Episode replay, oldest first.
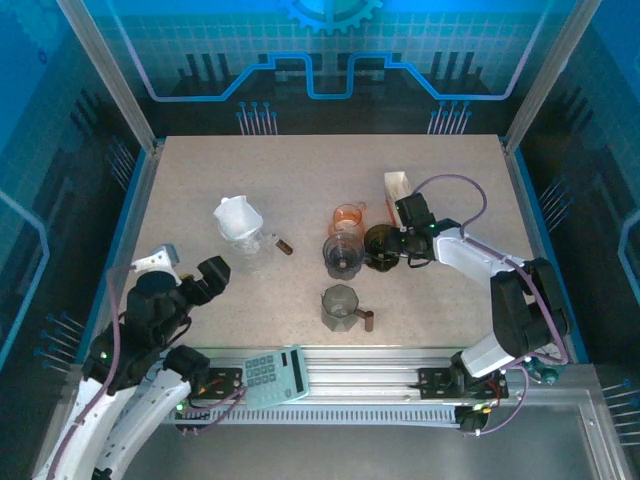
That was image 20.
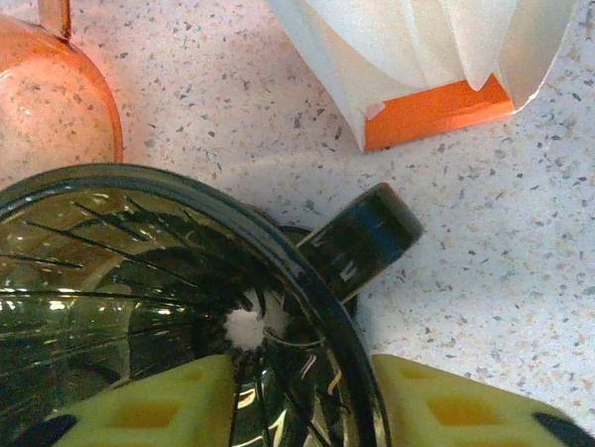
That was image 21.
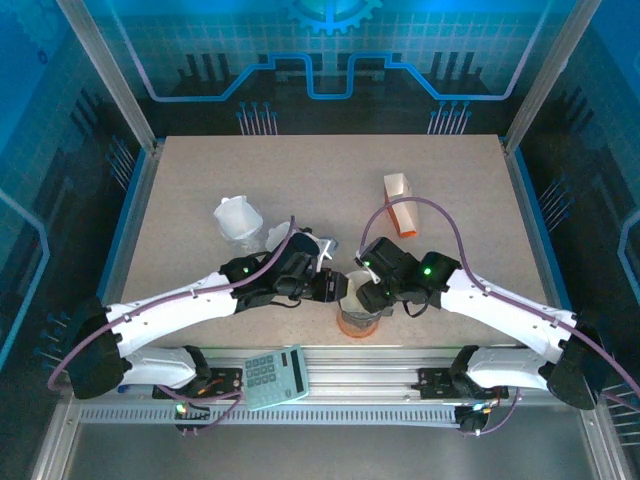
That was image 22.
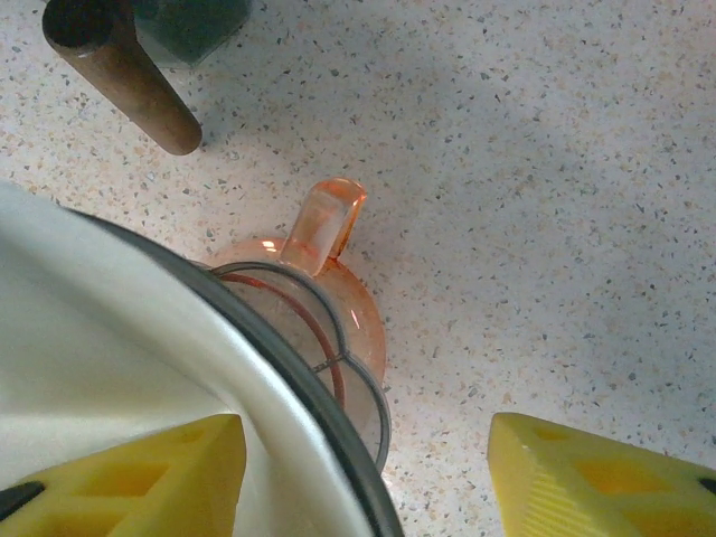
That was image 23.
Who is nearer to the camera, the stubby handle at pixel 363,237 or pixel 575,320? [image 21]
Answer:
stubby handle at pixel 363,237
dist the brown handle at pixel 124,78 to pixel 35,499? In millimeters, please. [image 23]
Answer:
120
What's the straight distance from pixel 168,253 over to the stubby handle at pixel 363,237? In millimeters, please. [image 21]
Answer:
71
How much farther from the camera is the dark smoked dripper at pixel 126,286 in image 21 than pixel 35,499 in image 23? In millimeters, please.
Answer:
63
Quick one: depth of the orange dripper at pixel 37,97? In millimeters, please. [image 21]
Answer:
171
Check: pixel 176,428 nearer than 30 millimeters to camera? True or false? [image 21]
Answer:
false
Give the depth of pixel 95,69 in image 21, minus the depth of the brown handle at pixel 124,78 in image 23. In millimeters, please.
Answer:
22
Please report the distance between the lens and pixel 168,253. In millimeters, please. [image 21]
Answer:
118
